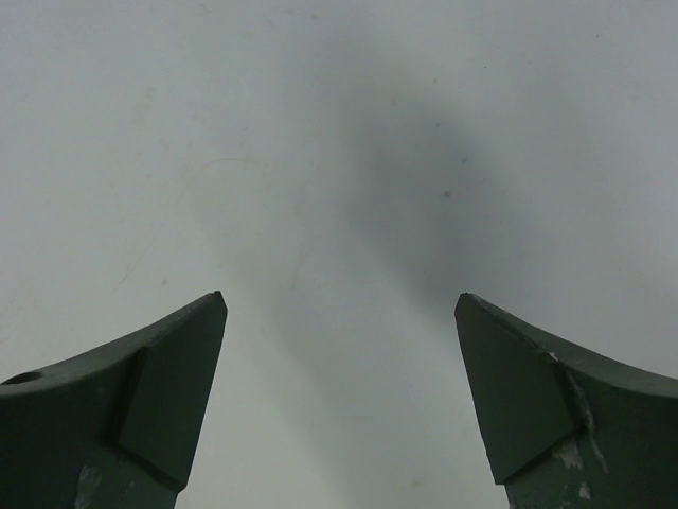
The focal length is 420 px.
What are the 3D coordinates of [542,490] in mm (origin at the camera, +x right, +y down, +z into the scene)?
(42, 50, 87)

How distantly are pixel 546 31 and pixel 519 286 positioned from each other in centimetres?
12.4

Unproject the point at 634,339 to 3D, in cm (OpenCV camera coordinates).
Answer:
(13.6, 3.9, 19.2)

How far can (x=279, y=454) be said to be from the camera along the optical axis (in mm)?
281

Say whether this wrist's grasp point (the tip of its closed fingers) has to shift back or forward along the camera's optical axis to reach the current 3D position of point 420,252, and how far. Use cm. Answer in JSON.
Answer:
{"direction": "forward", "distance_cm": 8.0}

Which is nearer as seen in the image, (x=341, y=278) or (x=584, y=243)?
(x=584, y=243)

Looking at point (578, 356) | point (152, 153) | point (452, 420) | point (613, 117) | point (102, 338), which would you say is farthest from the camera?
point (102, 338)

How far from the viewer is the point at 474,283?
0.220 metres

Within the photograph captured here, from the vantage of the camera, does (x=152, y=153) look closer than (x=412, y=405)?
No

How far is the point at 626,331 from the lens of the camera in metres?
0.193

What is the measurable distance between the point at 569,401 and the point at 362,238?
0.570 feet

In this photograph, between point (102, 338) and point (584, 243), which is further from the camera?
point (102, 338)

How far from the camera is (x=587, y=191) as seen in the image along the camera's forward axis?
0.194 m

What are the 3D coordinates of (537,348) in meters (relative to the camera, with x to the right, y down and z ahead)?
(0.044, 0.021, 0.093)

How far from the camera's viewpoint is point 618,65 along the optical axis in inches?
7.30

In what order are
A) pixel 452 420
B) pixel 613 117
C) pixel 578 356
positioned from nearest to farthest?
pixel 578 356
pixel 613 117
pixel 452 420

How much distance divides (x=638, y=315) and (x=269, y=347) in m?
0.208

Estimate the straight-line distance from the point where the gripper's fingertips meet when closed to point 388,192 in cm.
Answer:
10.3

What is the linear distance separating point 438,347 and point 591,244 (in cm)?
9.3

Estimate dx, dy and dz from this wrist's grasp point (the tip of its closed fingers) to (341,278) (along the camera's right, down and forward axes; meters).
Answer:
(0.000, -0.004, 0.101)

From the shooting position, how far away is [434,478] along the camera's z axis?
9.37 inches

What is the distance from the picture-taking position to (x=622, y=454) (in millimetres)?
62

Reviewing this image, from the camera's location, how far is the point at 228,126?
0.898ft

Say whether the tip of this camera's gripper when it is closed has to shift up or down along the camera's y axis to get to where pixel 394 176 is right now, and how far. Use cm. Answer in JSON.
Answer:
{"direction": "up", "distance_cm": 6.2}

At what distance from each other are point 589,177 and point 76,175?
36.7 cm

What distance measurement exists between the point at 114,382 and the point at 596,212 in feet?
0.672

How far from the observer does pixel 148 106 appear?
30.0 centimetres
